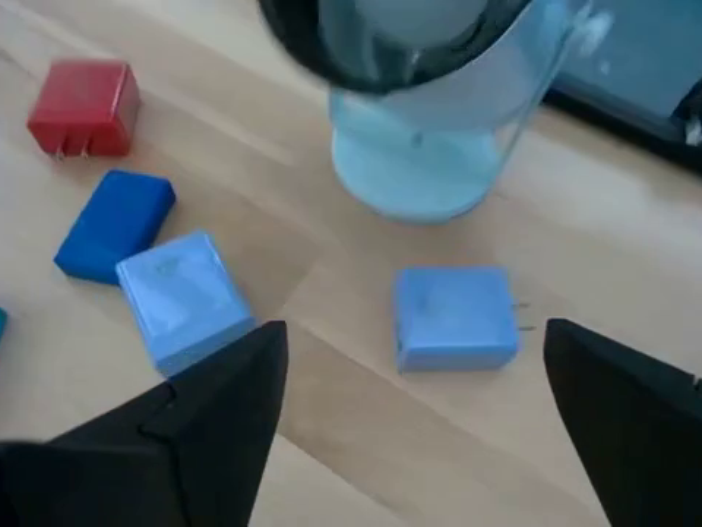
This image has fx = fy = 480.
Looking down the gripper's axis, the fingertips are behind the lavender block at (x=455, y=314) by 10.4 cm.
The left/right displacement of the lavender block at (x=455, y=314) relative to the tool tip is 2.6 cm to the right.
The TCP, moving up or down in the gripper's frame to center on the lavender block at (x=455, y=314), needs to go 4.6 cm down.
